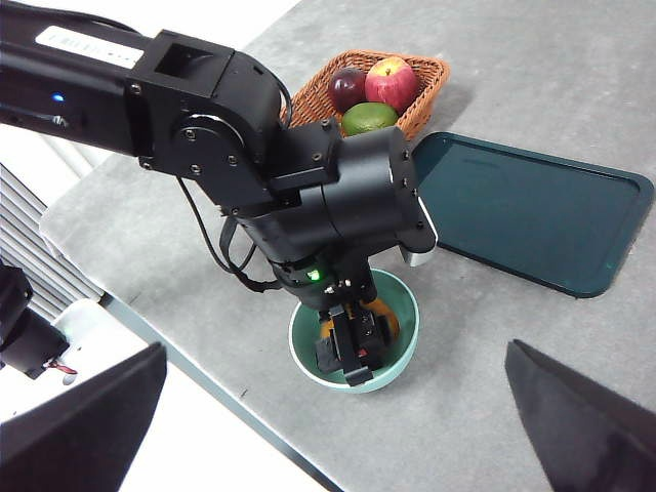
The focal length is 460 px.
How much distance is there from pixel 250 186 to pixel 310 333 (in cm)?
21.4

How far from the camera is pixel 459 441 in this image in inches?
14.88

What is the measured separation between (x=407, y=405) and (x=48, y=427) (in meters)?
0.362

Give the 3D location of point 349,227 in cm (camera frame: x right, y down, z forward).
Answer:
(0.8, -1.1, 27.4)

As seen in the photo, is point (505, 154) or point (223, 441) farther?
point (505, 154)

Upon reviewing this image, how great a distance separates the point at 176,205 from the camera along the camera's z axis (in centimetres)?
68.3

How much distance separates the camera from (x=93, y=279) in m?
0.633

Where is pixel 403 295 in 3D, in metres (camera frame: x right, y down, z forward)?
(0.061, 0.046, 0.419)

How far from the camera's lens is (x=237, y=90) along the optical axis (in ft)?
0.778

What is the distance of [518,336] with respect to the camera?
418mm

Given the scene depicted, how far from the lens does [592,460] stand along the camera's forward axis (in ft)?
0.286

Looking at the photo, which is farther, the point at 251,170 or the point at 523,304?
the point at 523,304

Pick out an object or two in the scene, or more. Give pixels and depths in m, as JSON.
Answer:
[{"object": "dark green plate", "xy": [524, 219], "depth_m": 0.489}, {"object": "bowl", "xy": [408, 306], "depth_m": 0.416}]

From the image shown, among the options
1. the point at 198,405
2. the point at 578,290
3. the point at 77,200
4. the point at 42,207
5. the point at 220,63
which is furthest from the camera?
the point at 42,207

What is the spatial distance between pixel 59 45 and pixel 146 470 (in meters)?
0.386

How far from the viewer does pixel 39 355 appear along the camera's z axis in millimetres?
535

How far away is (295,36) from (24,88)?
0.773m

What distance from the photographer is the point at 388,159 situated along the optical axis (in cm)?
25.5
